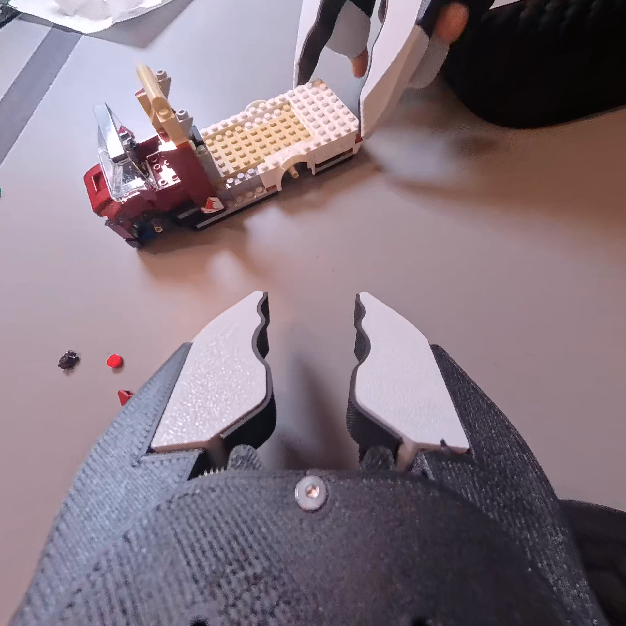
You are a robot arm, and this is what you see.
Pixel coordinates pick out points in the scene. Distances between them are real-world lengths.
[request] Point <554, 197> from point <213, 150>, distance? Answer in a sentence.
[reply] They're about 239 millimeters apart.
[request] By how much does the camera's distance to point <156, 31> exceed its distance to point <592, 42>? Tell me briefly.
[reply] 91 millimeters behind.
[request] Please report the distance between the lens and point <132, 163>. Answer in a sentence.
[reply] It's 157 millimeters away.
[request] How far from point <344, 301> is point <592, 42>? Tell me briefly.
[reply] Just about 275 millimeters.
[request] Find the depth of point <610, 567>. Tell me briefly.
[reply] Close to 100 millimeters.
